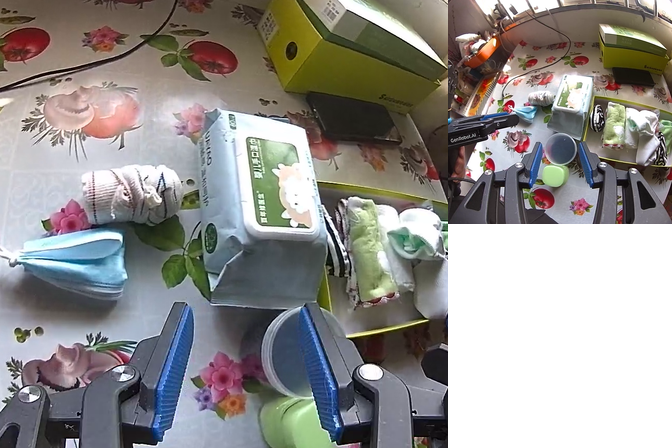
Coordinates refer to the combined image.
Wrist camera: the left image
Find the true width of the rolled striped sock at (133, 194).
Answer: About 0.044 m
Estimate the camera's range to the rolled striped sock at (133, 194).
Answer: About 0.230 m
